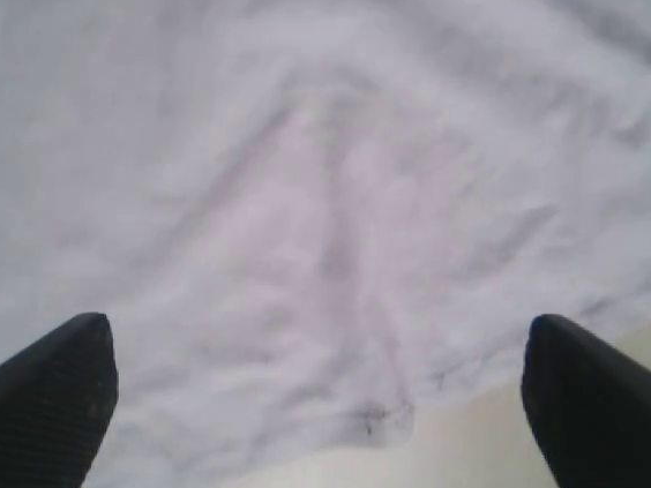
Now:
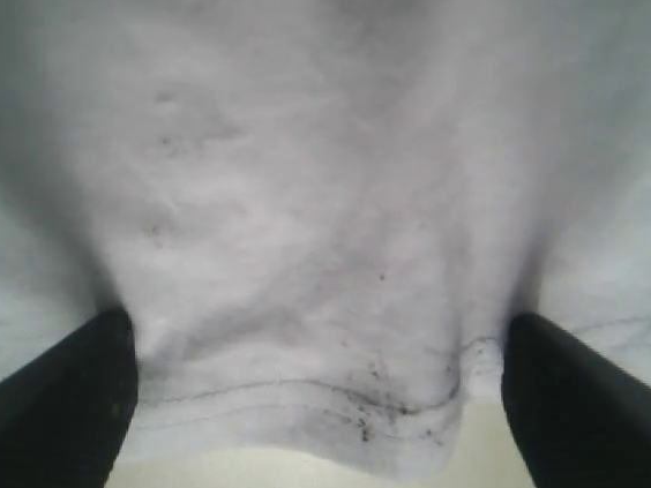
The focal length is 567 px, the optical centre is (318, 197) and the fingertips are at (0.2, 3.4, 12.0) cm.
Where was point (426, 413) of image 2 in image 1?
[394, 413]
